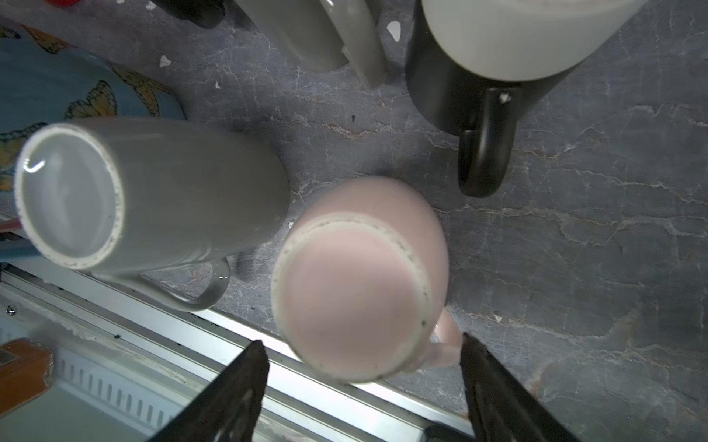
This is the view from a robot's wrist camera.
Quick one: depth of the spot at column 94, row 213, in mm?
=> 98 mm
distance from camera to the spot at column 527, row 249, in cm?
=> 16.2 cm
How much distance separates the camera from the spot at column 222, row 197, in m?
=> 0.131 m
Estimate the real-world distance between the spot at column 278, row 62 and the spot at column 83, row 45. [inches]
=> 7.1 in
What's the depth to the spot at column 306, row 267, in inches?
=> 3.4 in
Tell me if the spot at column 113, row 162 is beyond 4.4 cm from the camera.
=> yes
